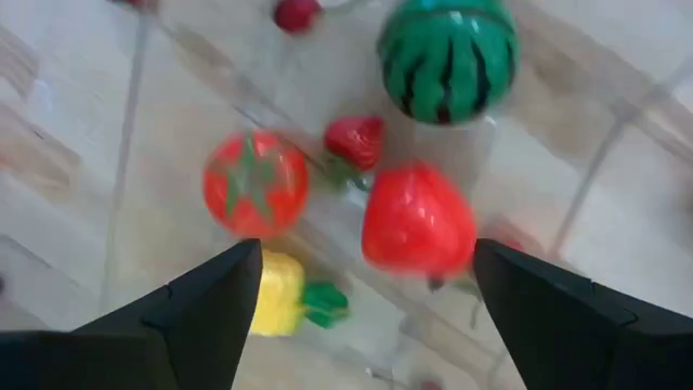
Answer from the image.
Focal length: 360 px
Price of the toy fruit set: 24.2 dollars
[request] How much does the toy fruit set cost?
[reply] The toy fruit set costs 24.2 dollars.
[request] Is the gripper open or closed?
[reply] It is open.
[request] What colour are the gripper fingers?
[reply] The gripper fingers are black.
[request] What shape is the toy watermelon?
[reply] Round, like a ball.
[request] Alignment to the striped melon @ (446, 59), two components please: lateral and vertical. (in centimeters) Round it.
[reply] right: 3 cm, up: 6 cm
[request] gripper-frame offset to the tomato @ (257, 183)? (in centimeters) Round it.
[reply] left: 5 cm, up: 0 cm, forward: 7 cm
